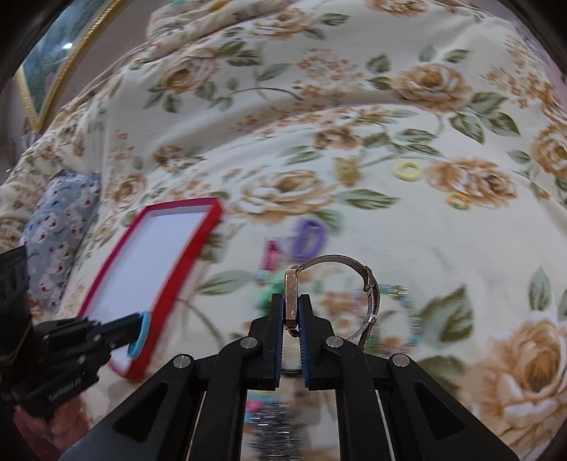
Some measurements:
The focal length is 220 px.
Input: i need the depth for point (172, 245)
Output: 316 millimetres
Input: point (329, 393) further from lens than point (150, 295)
Output: no
Input: Estimate how far point (329, 393) lies from point (172, 245) in the physical scene.
Output: 304 millimetres
Input: What's the 3D distance point (261, 255) to point (150, 295)?
Output: 173 millimetres
Input: how far between point (425, 243) and point (296, 117)
Output: 386 millimetres
Input: Which is the closer of the two, point (425, 243) or point (296, 117)?
Output: point (425, 243)
